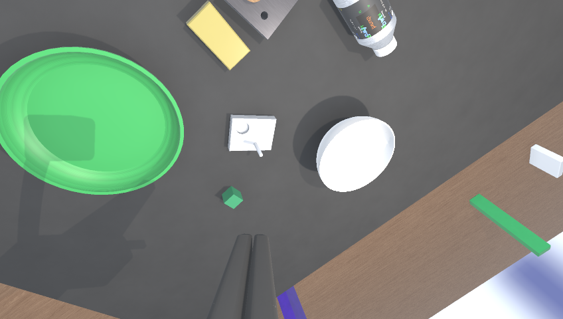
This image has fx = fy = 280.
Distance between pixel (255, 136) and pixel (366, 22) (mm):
206
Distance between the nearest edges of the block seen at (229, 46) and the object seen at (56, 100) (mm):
65
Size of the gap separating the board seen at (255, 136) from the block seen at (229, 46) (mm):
66
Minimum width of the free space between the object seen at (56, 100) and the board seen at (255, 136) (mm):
65
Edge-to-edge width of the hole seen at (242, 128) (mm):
19
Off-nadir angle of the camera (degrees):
39
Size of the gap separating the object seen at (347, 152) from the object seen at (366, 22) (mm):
84
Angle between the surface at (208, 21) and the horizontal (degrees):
0
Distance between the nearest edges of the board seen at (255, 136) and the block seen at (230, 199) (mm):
74
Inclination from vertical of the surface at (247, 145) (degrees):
90
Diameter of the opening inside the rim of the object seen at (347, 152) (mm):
130
